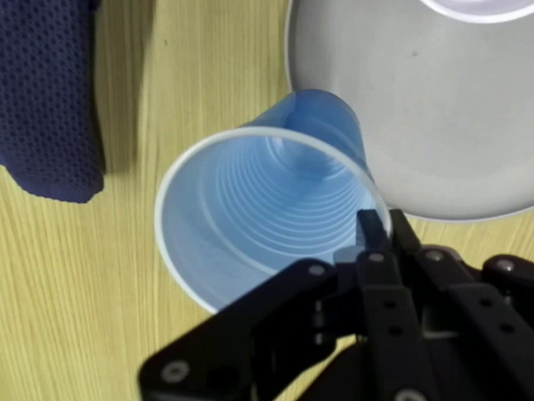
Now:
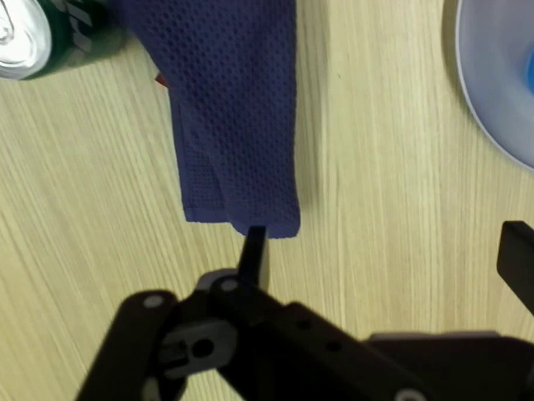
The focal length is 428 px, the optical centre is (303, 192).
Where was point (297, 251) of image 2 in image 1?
[109, 219]
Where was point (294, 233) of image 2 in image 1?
[84, 200]
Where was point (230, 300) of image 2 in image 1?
on the gripper
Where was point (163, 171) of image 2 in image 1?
out of view
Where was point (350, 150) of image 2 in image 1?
[172, 126]
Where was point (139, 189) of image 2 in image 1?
out of view
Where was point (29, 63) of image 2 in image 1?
out of view
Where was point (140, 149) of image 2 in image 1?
out of view
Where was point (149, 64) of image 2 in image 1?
out of view
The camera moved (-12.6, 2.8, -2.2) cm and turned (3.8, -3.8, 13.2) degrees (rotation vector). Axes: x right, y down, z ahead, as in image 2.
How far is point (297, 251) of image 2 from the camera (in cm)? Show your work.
Same point in image 1: (109, 219)
Lens distortion: small
Corrected for the turn = (109, 219) rotated by (-3.8, 3.8, -13.2) degrees = (155, 286)
Parallax in x = 155 - 297 = -142 px
Pixels from centre = 155 - 303 = -148 px
Depth = (focal length * move right - pixels from centre * move ahead) / parallax = (428 * (-12.6) - (-148) * (-2.2)) / (-142) = (-5392.8 - 325.6) / (-142) = -5718.4 / (-142) = 40.3 cm
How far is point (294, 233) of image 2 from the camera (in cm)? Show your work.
Same point in image 1: (84, 200)
Lens distortion: small
Corrected for the turn = (84, 200) rotated by (-3.8, 3.8, -13.2) degrees = (128, 273)
Parallax in x = 128 - 294 = -166 px
Pixels from centre = 128 - 303 = -175 px
Depth = (focal length * move right - pixels from centre * move ahead) / parallax = (428 * (-12.6) - (-175) * (-2.2)) / (-166) = (-5392.8 - 385) / (-166) = -5777.8 / (-166) = 34.8 cm
